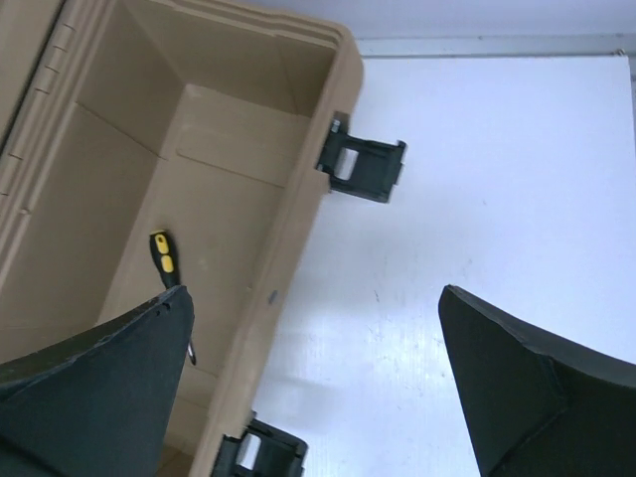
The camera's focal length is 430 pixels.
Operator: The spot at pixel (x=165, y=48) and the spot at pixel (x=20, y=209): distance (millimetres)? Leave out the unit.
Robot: 217
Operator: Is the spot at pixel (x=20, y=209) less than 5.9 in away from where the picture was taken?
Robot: no
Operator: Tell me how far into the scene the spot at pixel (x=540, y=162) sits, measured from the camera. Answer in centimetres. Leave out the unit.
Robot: 48.6
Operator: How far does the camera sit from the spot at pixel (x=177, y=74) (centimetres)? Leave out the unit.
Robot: 49.6
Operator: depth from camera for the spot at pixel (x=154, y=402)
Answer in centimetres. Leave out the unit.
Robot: 11.4
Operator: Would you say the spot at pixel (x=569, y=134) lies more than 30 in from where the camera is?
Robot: no
